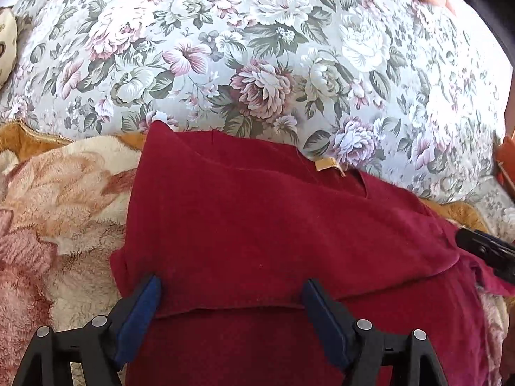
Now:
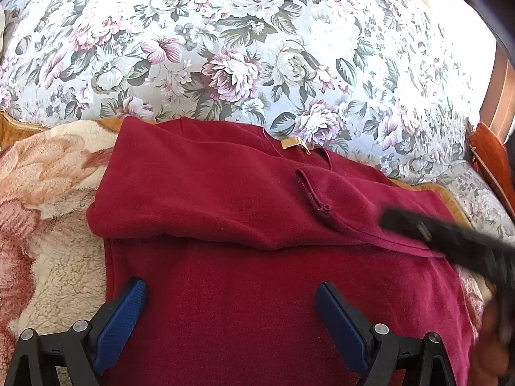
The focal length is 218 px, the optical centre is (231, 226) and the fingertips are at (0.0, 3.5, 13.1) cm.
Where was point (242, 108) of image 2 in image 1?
[274, 125]
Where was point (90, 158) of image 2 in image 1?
[111, 183]
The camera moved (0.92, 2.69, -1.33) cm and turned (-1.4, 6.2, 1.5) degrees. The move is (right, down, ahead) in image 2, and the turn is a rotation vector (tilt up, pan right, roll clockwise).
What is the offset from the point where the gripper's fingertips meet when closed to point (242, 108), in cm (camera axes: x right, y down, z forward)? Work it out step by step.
Match in image 1: (274, 125)
Lens distortion: too large to triangulate
Depth: about 27.6 cm
Right of the camera: about 1.5 cm
Down from the camera: about -16.9 cm
Offset = (right, down, depth) - fingertips = (1.5, -16.9, 27.6) - (0.0, 3.5, 13.1) = (1.5, -20.4, 14.5) cm
Between the fingers? no
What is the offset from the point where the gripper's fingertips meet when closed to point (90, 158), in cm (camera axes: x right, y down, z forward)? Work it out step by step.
Match in image 1: (111, 183)
Lens distortion: too large to triangulate
Depth: about 18.2 cm
Right of the camera: about -14.6 cm
Down from the camera: about -7.0 cm
Offset = (right, down, depth) - fingertips = (-14.6, -7.0, 18.2) - (0.0, 3.5, 13.1) = (-14.6, -10.5, 5.1) cm
Between the fingers? no
